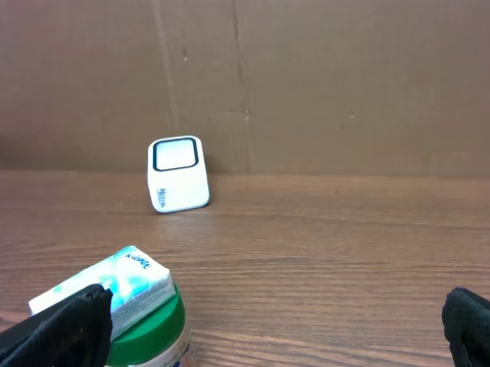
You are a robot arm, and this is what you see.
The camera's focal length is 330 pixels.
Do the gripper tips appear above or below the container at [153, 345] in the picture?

above

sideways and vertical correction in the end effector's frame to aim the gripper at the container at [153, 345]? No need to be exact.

9 cm left / 12 cm down

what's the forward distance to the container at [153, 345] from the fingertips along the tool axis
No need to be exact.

~8 cm

